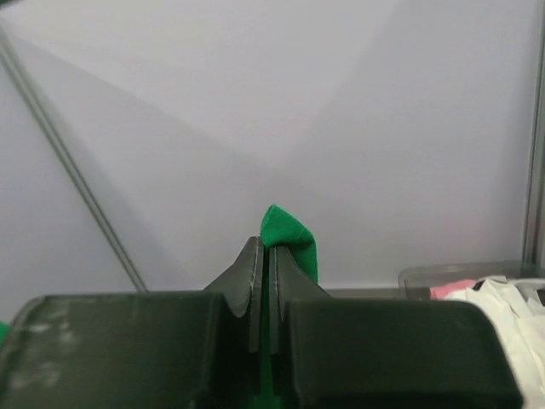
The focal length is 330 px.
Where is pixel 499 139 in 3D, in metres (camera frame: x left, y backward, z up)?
(-0.465, -0.680, 0.133)

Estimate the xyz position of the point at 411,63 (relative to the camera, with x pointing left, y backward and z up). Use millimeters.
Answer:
(-271, -651, 277)

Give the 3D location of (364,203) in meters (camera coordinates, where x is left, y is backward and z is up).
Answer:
(-0.227, -0.841, 0.002)

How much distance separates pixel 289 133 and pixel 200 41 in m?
0.28

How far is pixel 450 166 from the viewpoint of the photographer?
73.6cm

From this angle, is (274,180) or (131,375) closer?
(131,375)

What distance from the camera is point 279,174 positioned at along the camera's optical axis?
0.86 meters

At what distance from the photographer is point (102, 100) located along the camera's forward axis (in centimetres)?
87.5

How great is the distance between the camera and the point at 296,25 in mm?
667

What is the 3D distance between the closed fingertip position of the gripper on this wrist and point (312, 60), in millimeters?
638

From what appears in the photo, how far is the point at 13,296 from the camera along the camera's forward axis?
0.84 metres

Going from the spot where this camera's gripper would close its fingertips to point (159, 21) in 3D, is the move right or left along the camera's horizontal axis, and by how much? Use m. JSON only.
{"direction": "left", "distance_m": 0.249}

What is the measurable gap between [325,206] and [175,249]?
0.54m

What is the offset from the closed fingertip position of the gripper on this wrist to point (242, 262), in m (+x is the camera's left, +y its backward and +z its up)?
(0.007, 0.041, -0.001)

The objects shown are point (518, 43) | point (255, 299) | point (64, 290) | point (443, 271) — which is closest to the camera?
point (255, 299)

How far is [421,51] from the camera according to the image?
63.6cm

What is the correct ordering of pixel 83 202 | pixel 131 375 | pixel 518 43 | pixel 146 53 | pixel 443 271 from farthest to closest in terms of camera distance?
1. pixel 83 202
2. pixel 443 271
3. pixel 146 53
4. pixel 518 43
5. pixel 131 375

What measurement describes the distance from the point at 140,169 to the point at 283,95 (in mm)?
485

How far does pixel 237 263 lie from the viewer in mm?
108

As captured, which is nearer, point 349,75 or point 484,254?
point 349,75

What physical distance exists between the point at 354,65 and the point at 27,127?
873 millimetres

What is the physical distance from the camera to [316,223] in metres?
0.91

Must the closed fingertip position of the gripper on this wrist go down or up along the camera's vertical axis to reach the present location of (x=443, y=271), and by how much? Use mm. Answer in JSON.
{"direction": "down", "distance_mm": 159}

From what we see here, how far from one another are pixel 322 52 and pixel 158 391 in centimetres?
73.9

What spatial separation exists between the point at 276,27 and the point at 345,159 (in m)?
0.33

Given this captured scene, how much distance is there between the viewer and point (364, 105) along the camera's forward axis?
717mm

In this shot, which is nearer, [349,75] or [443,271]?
[349,75]
